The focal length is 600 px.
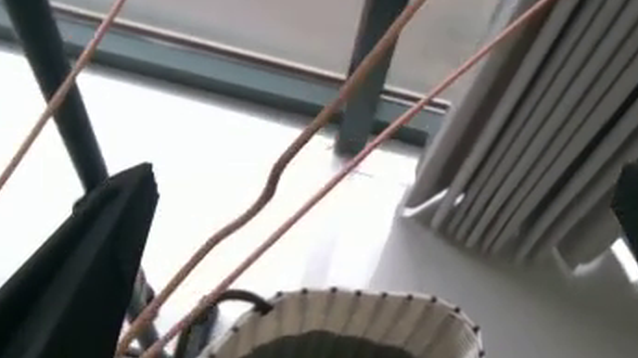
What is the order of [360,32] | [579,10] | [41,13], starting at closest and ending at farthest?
[41,13] → [579,10] → [360,32]

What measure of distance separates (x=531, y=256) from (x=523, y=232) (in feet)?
0.242

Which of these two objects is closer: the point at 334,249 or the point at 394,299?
the point at 394,299

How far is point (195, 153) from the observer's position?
132.5 centimetres

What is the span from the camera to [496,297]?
4.004 feet

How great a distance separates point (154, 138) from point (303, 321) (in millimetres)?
680

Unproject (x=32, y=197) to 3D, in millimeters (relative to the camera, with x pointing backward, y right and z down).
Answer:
(-1239, -582, 39)

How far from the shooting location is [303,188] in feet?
4.321

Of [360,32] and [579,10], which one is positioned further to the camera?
[360,32]

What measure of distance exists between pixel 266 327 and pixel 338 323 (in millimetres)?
106

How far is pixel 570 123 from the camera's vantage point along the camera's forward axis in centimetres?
91.1

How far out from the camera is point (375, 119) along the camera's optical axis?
1.325 meters

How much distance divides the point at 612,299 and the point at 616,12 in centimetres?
73.1

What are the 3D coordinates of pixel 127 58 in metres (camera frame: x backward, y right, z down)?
(-1.377, -0.430, -0.270)

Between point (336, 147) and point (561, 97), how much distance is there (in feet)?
1.928

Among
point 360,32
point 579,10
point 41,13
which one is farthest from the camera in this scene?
point 360,32

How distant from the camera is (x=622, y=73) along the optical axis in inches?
31.76

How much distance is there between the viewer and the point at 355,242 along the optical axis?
4.149ft

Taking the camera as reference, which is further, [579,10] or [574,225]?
[574,225]

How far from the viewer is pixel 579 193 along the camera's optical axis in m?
1.062

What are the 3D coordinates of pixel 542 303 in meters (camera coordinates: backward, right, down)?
(-1.222, 0.464, 0.258)

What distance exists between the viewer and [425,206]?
1.294 m

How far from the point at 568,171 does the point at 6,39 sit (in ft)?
4.125
